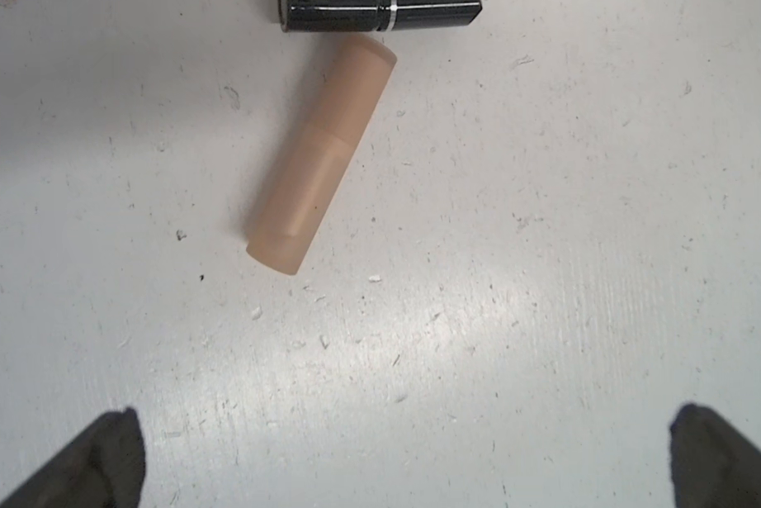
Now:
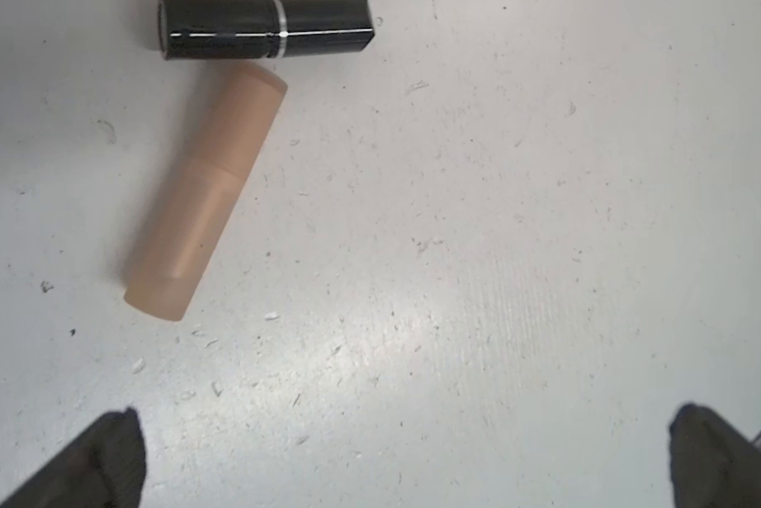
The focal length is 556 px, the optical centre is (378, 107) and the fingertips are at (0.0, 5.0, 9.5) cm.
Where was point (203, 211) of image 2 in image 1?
[317, 175]
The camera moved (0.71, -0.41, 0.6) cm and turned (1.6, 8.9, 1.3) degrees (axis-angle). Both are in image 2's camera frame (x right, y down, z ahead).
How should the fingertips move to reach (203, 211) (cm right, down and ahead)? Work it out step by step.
In image 1: (317, 175)
Lens distortion: small
With the camera's turn undone = (317, 175) rotated by (-1.6, -8.9, -1.3) degrees = (229, 196)
Shift in x = 229 - 203 = 26 px
Pixels from centre = 229 - 378 = -149 px
Depth = (focal length * move right - pixels from centre * move ahead) / shift = (556 * 0.71 - (-149) * 0.6) / 26 = (394.76 - (-89.4)) / 26 = 484.16 / 26 = 18.6 cm
Right of the camera ≈ -5.9 cm
Down from the camera ≈ 3.3 cm
From the fingertips = (right, down, depth) - fingertips = (-5.9, 3.3, 18.6) - (0.0, 5.0, 9.5) = (-5.9, -1.7, 9.1) cm
Between the fingers? no
